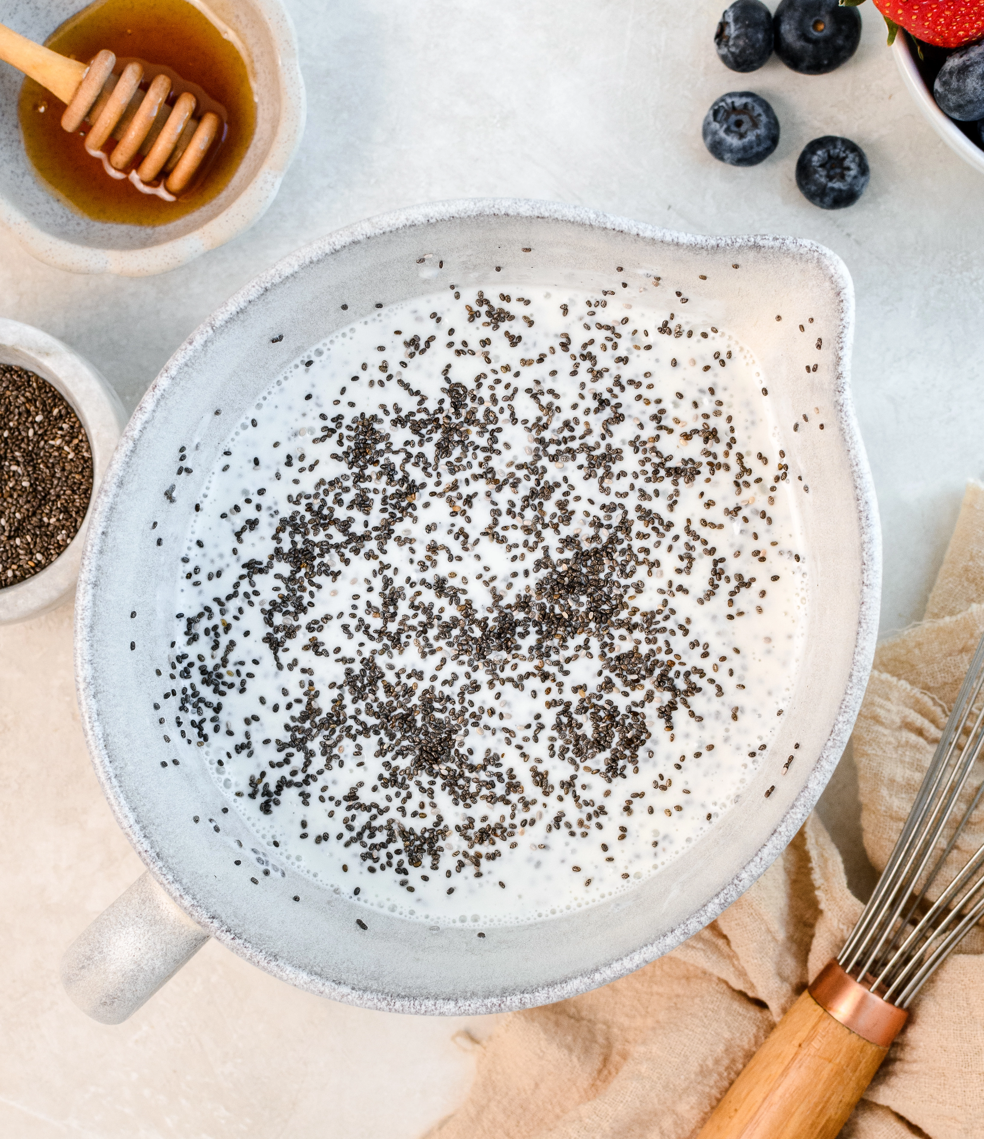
The span of the ceramic mixing bowl seen at (149, 571) from edge to edge is 144 mm.
To grasp the blueberry seen at (831, 172), the gripper must open about 15 mm.
Measured from the camera, the blueberry seen at (831, 172) is 293 mm away.
Relative to the camera, the ceramic mixing bowl seen at (149, 571) sits at a depth of 280 mm.
